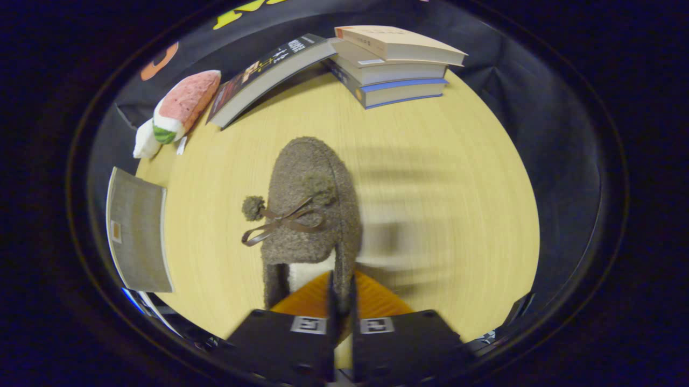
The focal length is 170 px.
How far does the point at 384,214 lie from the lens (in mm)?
177

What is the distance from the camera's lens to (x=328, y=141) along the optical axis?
0.212 meters

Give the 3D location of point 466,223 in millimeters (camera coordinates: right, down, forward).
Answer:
(137, 37, 166)

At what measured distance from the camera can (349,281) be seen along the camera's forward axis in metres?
0.121

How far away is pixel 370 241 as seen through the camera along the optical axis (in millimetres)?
171

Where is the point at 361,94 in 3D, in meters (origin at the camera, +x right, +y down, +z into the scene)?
(0.018, -0.172, 0.214)

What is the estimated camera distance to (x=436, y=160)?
0.635 feet

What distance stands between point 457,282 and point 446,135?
22.4cm

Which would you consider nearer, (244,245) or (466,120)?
(244,245)

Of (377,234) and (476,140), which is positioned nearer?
(377,234)

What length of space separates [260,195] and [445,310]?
11.06 inches

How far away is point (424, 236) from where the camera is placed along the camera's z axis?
0.166 metres

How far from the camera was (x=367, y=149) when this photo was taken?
204 mm

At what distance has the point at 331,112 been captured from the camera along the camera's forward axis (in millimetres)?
232

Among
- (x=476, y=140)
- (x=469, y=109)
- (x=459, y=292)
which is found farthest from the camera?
(x=469, y=109)

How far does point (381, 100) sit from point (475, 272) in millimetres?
304
